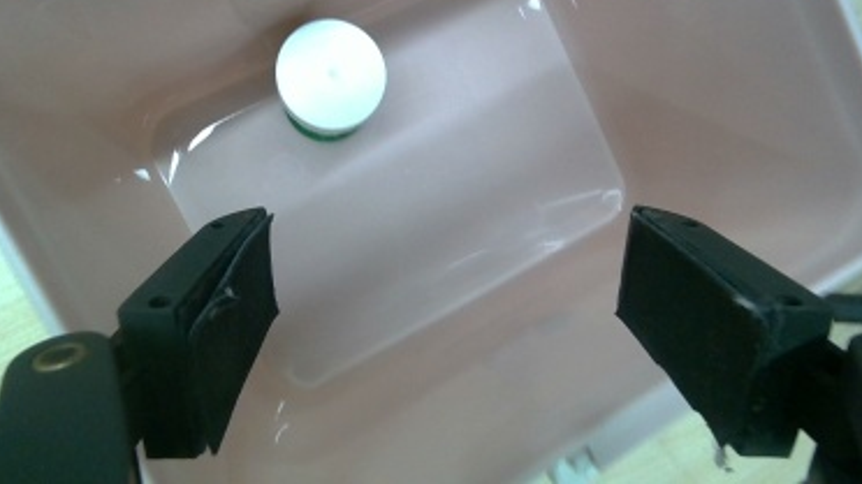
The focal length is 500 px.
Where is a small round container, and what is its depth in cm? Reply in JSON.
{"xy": [332, 75], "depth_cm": 18.4}
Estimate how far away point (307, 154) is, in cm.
23.6
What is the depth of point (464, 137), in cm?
25.0
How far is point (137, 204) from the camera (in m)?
0.185
